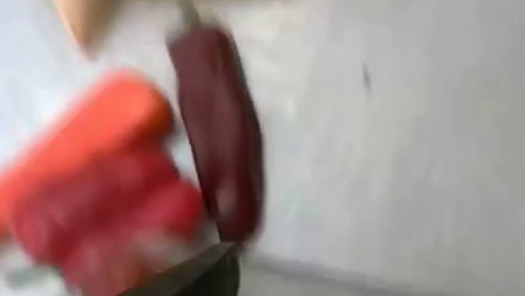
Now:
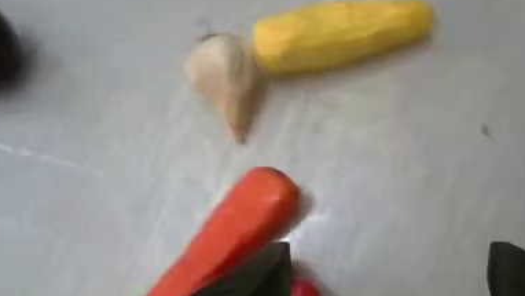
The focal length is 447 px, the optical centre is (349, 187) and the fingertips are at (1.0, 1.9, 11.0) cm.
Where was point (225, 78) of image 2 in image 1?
out of view
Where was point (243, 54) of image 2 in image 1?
out of view
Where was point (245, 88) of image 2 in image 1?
out of view
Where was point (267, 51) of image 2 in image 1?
out of view
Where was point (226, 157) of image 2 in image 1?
[66, 65]
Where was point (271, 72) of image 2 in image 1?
out of view
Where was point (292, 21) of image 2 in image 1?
out of view
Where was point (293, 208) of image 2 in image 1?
[162, 123]
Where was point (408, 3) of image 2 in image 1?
out of view
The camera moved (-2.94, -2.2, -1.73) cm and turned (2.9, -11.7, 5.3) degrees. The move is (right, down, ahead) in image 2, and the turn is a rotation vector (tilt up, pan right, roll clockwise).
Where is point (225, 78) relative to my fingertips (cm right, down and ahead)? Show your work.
Same point in image 1: out of view, so can't triangulate
Depth by eye ≈ 27.8 cm
Right of the camera = (x - centre x) × depth / focal length = (225 - 349) × 27.8 / 447 = -7.7 cm
Down from the camera = (y - centre y) × depth / focal length = (78 - 187) × 27.8 / 447 = -6.8 cm
From the fingertips = (right, down, depth) - fingertips = (-7.7, -6.8, 27.8) - (1.0, 1.9, 11.0) = (-8.7, -8.7, 16.8) cm
Between the fingers? no
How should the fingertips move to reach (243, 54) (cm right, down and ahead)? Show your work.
Same point in image 1: out of view, so can't triangulate
Depth by eye ≈ 27.9 cm
Right of the camera = (x - centre x) × depth / focal length = (243 - 349) × 27.9 / 447 = -6.6 cm
Down from the camera = (y - centre y) × depth / focal length = (54 - 187) × 27.9 / 447 = -8.3 cm
From the fingertips = (right, down, depth) - fingertips = (-6.6, -8.3, 27.9) - (1.0, 1.9, 11.0) = (-7.6, -10.2, 16.9) cm
Between the fingers? no
